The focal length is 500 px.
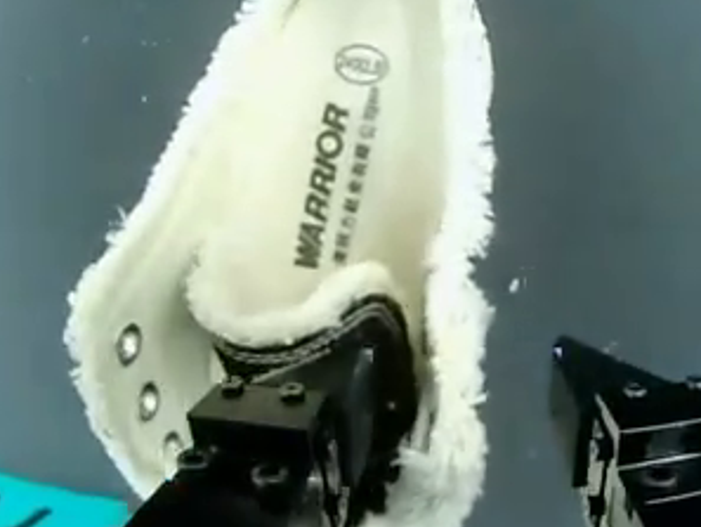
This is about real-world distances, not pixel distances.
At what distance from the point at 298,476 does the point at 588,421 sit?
0.171ft

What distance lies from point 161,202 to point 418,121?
6.7 centimetres

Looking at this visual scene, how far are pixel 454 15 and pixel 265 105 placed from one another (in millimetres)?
54

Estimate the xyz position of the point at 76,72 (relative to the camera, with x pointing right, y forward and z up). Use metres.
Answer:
(-0.138, 0.204, 0.082)

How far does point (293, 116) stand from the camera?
0.422 feet

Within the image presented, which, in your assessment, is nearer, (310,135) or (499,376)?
(310,135)

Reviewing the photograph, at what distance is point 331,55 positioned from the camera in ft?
0.414

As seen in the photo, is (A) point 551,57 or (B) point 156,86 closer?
(A) point 551,57

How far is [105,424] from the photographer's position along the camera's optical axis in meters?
0.101

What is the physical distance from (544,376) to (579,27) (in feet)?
0.412

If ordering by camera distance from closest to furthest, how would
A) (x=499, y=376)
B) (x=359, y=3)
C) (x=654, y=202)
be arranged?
(x=359, y=3), (x=654, y=202), (x=499, y=376)

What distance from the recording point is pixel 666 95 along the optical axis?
0.138 metres

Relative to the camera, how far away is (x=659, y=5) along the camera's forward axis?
132 mm

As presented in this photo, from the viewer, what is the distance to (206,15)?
0.588ft

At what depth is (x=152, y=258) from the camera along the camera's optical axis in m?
0.106

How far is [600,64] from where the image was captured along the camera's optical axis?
143 mm

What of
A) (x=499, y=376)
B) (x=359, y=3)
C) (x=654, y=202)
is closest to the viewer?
(x=359, y=3)

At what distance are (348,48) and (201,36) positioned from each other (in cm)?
8.9

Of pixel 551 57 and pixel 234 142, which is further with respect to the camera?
pixel 551 57

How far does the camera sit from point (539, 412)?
0.171 meters

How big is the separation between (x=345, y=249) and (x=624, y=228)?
0.096m

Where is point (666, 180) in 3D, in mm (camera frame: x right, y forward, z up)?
(107, 144, 25)

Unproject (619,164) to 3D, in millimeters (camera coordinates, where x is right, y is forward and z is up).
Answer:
(90, 147, 32)
